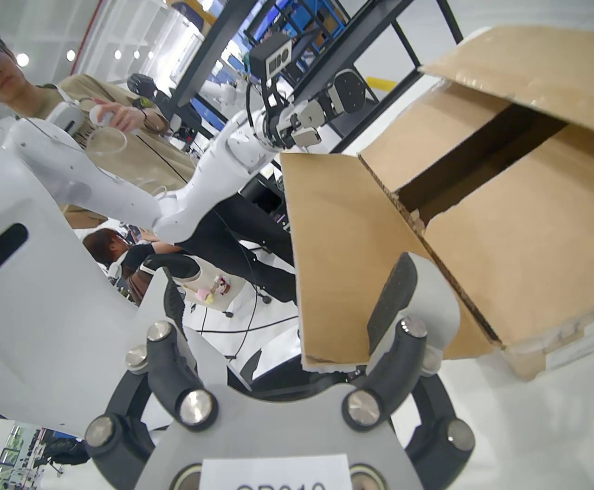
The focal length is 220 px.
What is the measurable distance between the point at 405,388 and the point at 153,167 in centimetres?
88.7

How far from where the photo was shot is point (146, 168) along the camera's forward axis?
2.384ft

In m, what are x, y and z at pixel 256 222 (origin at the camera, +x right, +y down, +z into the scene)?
(-0.162, -0.071, 1.001)

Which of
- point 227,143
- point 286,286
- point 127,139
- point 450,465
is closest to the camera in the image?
point 450,465

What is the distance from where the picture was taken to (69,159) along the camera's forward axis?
0.372 metres

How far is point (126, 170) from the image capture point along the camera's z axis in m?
0.703

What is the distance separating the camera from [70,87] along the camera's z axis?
634 mm

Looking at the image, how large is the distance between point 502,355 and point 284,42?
48.6 cm

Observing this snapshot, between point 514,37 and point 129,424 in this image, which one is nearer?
point 129,424

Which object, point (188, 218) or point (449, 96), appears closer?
point (449, 96)

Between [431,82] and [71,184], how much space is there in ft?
2.761

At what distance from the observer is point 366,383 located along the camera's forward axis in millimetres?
64

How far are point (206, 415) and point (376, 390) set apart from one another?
1.77 inches

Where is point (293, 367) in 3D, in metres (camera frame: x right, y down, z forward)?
(0.003, 0.398, 0.694)

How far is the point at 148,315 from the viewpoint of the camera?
86 millimetres

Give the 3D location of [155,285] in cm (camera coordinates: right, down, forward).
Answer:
(-6.0, 2.0, 9.7)

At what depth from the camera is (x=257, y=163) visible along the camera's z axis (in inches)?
18.55

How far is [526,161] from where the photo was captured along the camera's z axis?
0.528ft

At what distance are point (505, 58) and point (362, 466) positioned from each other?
1.158ft

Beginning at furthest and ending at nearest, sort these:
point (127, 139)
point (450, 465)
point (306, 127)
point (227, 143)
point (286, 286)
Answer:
point (286, 286), point (127, 139), point (227, 143), point (306, 127), point (450, 465)

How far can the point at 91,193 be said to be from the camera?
42.1 centimetres

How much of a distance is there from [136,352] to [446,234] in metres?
0.217
